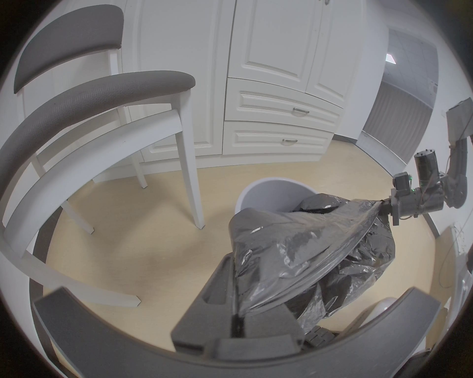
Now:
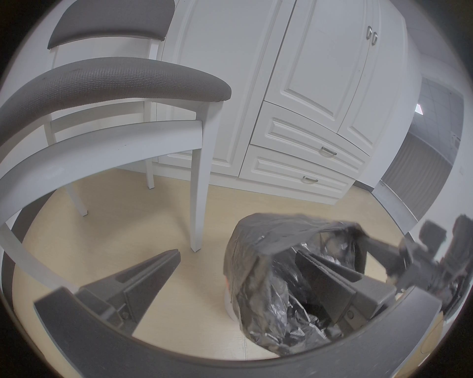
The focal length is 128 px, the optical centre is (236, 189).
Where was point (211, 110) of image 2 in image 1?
[182, 98]
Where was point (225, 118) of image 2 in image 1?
[196, 102]
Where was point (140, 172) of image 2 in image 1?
[130, 177]
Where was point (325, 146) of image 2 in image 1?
[296, 106]
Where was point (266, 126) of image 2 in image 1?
[236, 101]
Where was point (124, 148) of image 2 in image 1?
[125, 143]
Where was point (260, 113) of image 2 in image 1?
[227, 89]
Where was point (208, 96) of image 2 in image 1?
[178, 88]
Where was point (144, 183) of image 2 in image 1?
[137, 184]
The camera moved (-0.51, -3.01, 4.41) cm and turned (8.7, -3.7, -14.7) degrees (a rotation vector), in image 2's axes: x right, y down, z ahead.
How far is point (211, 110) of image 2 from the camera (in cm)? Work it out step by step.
In image 1: (182, 98)
Lens distortion: too large to triangulate
Depth by eye ≈ 14.6 cm
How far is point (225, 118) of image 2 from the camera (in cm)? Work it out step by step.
In image 1: (196, 102)
Lens distortion: too large to triangulate
Depth by eye ≈ 45.3 cm
